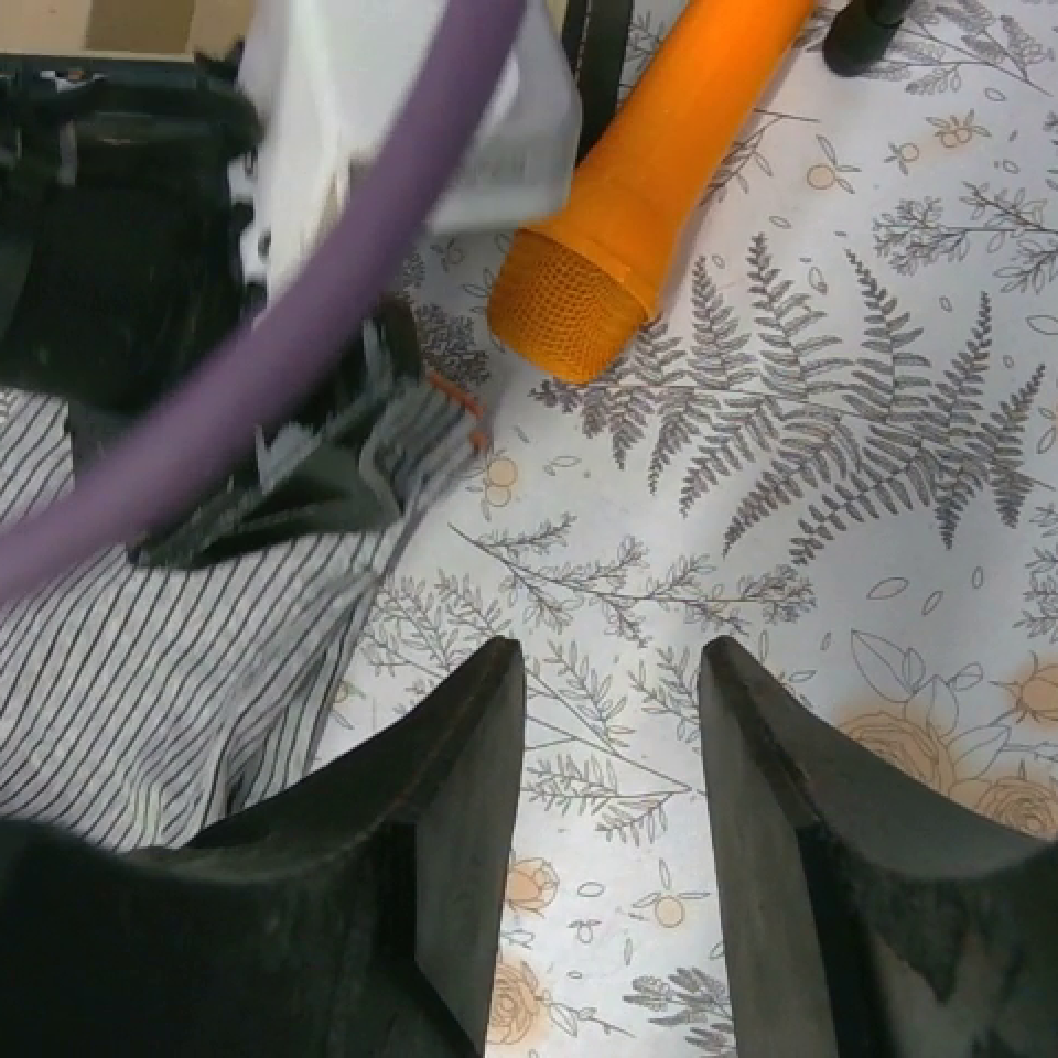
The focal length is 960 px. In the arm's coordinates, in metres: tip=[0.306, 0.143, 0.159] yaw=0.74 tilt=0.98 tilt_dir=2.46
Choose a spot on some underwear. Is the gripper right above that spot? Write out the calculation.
Underwear: pixel (109, 715)
Going straight down, the gripper lands at: (720, 643)
Offset right in the image ≈ -0.221 m
Offset up in the image ≈ -0.027 m
Image right, in the arm's axes = (cos(yaw), sin(yaw)) = (cos(0.74), sin(0.74)) = (0.738, 0.674)
Image up, in the arm's axes = (-sin(yaw), cos(yaw)) = (-0.674, 0.738)
Move = offset right × image right + offset up × image up = -0.221 × (0.738, 0.674) + (-0.027) × (-0.674, 0.738) = (-0.145, -0.169) m
Target = tip + move = (0.306, 0.143) + (-0.145, -0.169) = (0.161, -0.026) m
Length of the move = √((-0.145)² + (-0.169)²) = 0.223 m
Lined up (within 0.02 m)? 0.223 ≥ 0.02, so no
